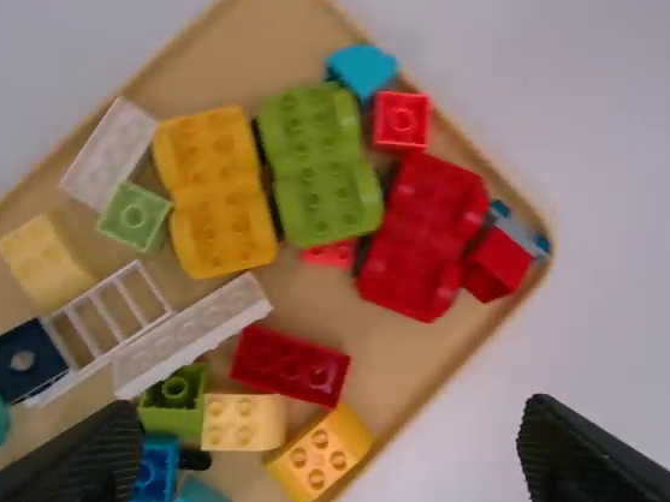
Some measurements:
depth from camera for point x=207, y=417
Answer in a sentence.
From where the picture was taken, point x=207, y=417 is about 26.4 centimetres away.
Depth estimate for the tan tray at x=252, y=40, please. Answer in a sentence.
The picture puts the tan tray at x=252, y=40 at a depth of 30.2 centimetres.
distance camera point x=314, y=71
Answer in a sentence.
The estimated depth of point x=314, y=71 from the camera is 30.4 centimetres.
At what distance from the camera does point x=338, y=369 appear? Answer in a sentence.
Looking through the camera, point x=338, y=369 is about 27.2 centimetres away.
